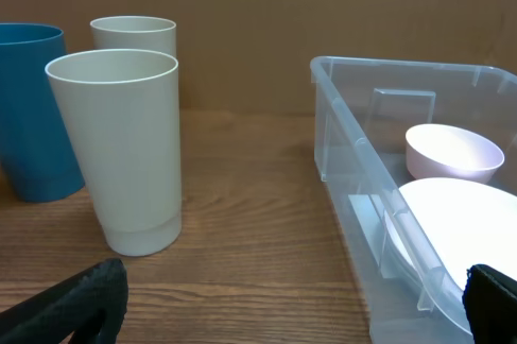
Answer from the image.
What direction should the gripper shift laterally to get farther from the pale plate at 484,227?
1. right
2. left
2
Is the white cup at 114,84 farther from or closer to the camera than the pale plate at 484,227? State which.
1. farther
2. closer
2
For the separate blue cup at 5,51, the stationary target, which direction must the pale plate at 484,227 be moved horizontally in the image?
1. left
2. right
1
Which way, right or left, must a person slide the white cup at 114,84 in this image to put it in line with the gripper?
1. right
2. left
1
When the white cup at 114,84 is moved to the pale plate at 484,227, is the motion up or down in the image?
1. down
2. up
1
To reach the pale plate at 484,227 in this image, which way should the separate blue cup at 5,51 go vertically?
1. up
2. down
2
